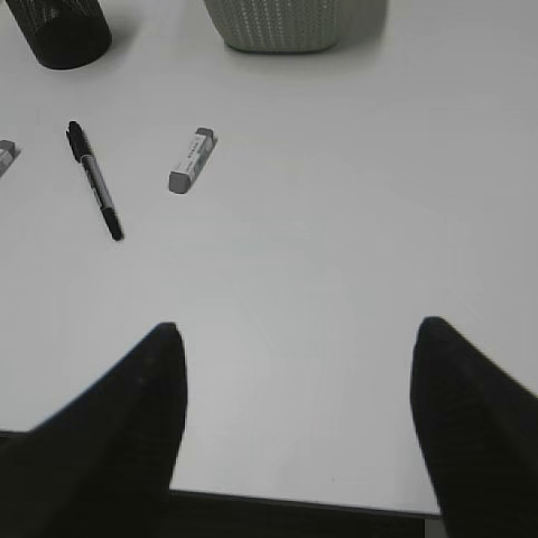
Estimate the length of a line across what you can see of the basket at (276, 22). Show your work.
True size ≈ 11.8 cm
Opposite edges: (215, 27), (343, 27)
Size in the image = 343 - 215 = 128 px
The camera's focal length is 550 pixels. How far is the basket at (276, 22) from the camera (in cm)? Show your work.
Distance from the camera = focal length * true size / size in the image = 550 * 11.8 / 128 = 50.7 cm
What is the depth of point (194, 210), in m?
0.43
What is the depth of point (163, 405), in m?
0.10
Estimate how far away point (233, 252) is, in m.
0.40
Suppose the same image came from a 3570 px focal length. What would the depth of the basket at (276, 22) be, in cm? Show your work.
Distance from the camera = focal length * true size / size in the image = 3570 * 11.8 / 128 = 329.1 cm
